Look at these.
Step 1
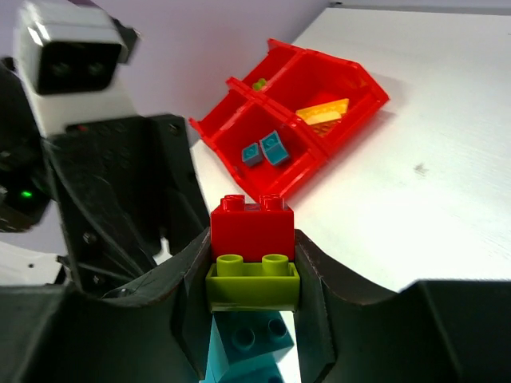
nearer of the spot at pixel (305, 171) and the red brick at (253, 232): the red brick at (253, 232)
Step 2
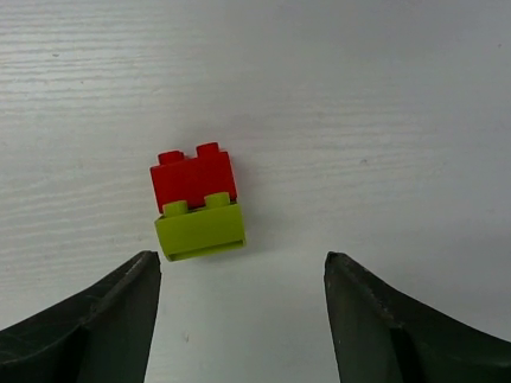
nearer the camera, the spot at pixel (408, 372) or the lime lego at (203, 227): the spot at pixel (408, 372)
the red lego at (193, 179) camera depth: 0.181 m
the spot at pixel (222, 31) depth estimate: 0.209 m
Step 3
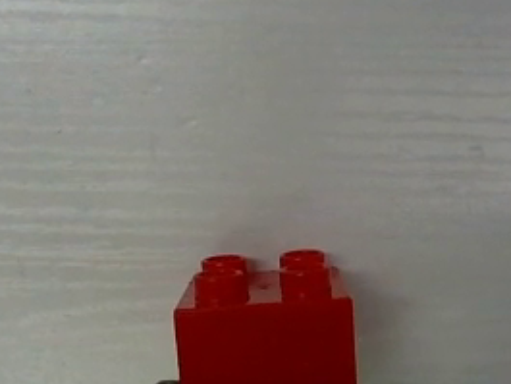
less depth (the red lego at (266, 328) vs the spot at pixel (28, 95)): the red lego at (266, 328)
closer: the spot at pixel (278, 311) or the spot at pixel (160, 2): the spot at pixel (278, 311)
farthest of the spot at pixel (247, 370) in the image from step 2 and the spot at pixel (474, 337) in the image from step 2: the spot at pixel (247, 370) in the image from step 2
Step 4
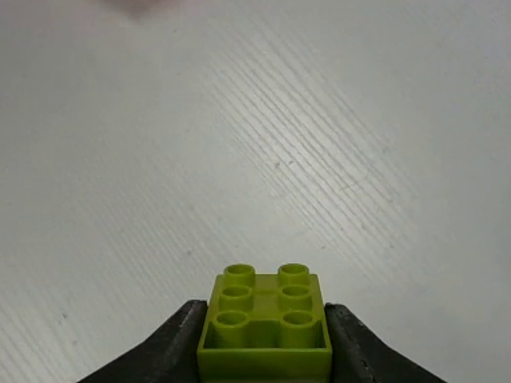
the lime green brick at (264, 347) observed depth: 0.128 m
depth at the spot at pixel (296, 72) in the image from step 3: 0.157 m
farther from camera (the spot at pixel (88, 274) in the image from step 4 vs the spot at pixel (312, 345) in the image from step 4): the spot at pixel (88, 274) in the image from step 4
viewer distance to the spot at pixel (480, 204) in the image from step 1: 0.323 m
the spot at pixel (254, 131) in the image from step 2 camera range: 0.213 m
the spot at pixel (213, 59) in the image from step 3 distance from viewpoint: 0.157 m
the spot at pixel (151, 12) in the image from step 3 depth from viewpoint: 0.157 m
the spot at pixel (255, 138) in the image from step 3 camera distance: 0.158 m
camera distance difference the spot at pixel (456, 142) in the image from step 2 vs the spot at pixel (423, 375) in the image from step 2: 0.152 m
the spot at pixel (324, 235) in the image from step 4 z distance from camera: 0.279 m
